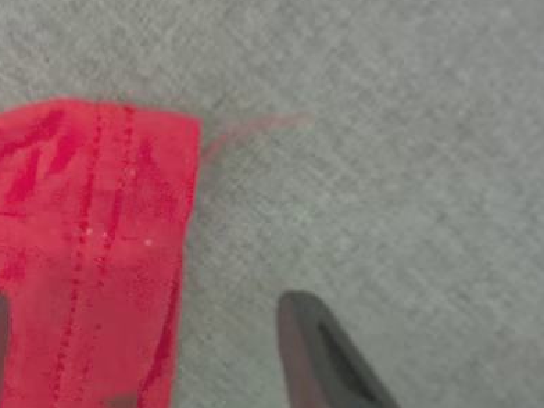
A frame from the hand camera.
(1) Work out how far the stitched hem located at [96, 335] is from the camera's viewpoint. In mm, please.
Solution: 126 millimeters
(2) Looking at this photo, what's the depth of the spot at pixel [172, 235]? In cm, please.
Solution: 12.8 centimeters
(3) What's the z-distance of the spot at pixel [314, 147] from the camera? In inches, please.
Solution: 5.5 inches
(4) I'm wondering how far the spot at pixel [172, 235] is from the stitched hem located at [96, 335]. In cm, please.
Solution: 2.5 centimeters
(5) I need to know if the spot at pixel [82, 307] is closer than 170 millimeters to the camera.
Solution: yes
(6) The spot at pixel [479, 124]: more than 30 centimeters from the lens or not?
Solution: no
